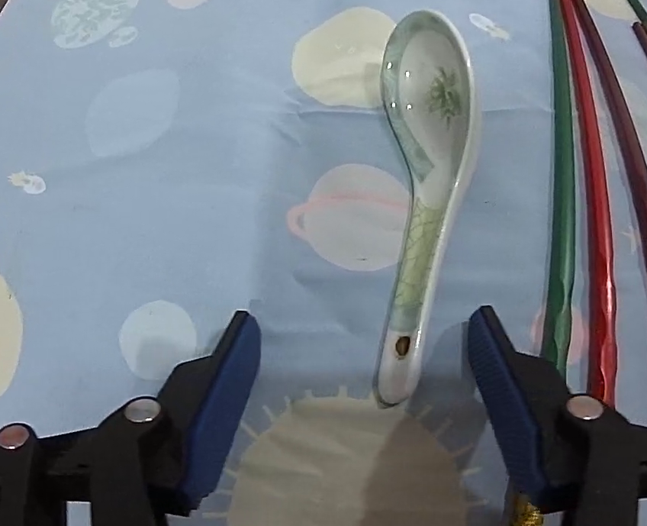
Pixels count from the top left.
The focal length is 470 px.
1. From this vantage point, how far off is the spot at pixel (329, 393) in mm? Tell me briefly.
Roughly 124 mm from the viewpoint.
2. Find the depth of the spot at pixel (353, 208). Report lengths in mm. Tell me briefly.
Looks like 142 mm.
3. whats closer to the camera the spot at pixel (495, 408) or the spot at pixel (621, 300)
Tell me briefly.
The spot at pixel (495, 408).
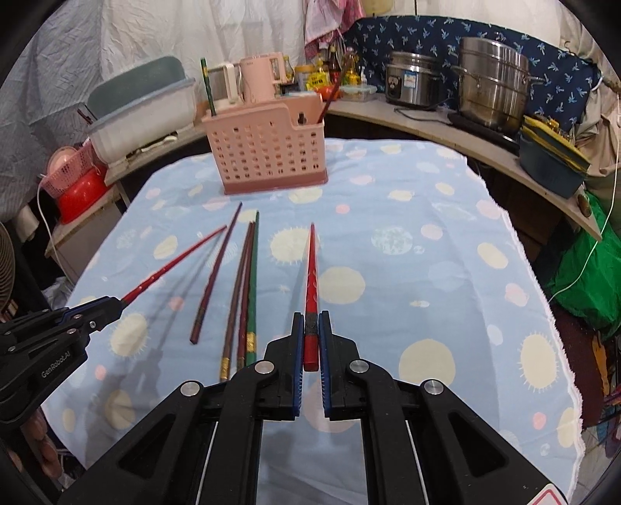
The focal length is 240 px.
4. From this vantage point, how far off is the spot at pixel (126, 394) in mm? Tell me briefly.
Roughly 165 mm from the viewpoint.
5. Find the depth of the spot at pixel (157, 225). Report lengths in mm. Tell me briefly.
Looks like 364 mm.
6. whats closer to the camera the spot at pixel (141, 330) or the spot at pixel (362, 76)
Tell me briefly.
The spot at pixel (141, 330).
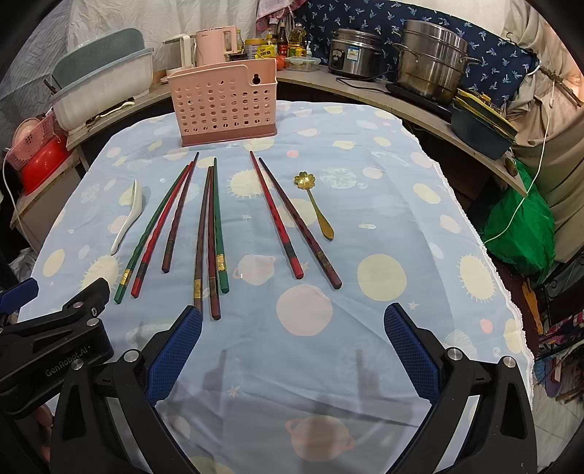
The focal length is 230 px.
7. From this vantage point, how far off is the spot at pixel (249, 331) in mm? Tell me briefly.
Roughly 178 mm from the viewpoint.
8. Find the depth of the spot at pixel (237, 387). Report lengths in mm. Tell me briefly.
Looks like 146 mm.
9. whats closer to the camera the spot at pixel (426, 156) or the spot at pixel (202, 168)
Tell me briefly.
The spot at pixel (202, 168).
